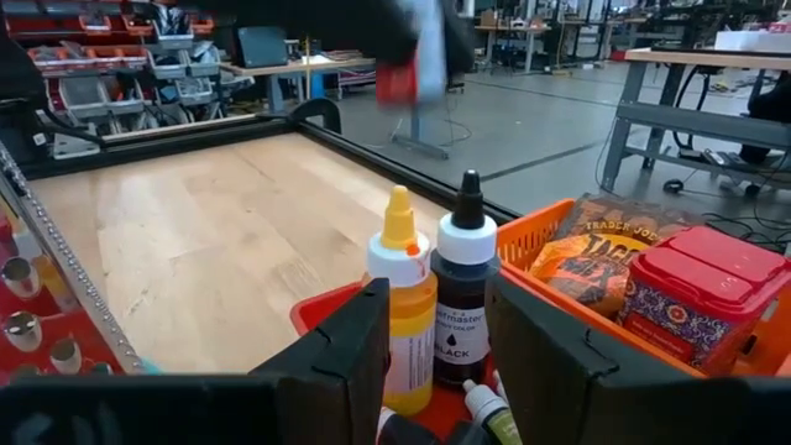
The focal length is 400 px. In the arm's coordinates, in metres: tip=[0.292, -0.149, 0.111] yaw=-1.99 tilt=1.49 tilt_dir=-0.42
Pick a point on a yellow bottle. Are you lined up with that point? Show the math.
Yellow bottle: at (402, 303)
Going straight down, the gripper lands: below the picture
Error right in the picture ~ -0.010 m
Error up in the picture ~ 0.046 m
Picture right, in the arm's axes = (cos(yaw), sin(yaw)) = (cos(-1.99), sin(-1.99)) = (-0.407, -0.913)
Picture up, in the arm's axes = (-sin(yaw), cos(yaw)) = (0.913, -0.407)
Move = error right * picture right + error up * picture up = -0.010 * (-0.407, -0.913) + 0.046 * (0.913, -0.407) = (0.046, -0.010) m
Target = tip + move = (0.292, -0.149) + (0.046, -0.010) = (0.338, -0.159) m
Length of the move = sqrt(0.046**2 + (-0.010)**2) = 0.047 m
Lined up (within 0.02 m)? 0.047 >= 0.02, so no
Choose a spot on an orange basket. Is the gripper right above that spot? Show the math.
Orange basket: at (581, 265)
Going straight down, the gripper lands: below the picture
Error right in the picture ~ 0.101 m
Error up in the picture ~ 0.122 m
Picture right, in the arm's axes = (cos(yaw), sin(yaw)) = (cos(-1.99), sin(-1.99)) = (-0.407, -0.913)
Picture up, in the arm's axes = (-sin(yaw), cos(yaw)) = (0.913, -0.407)
Move = error right * picture right + error up * picture up = 0.101 * (-0.407, -0.913) + 0.122 * (0.913, -0.407) = (0.070, -0.142) m
Target = tip + move = (0.292, -0.149) + (0.070, -0.142) = (0.362, -0.291) m
Length of the move = sqrt(0.070**2 + (-0.142)**2) = 0.158 m
Lined up (within 0.02 m)? 0.158 >= 0.02, so no
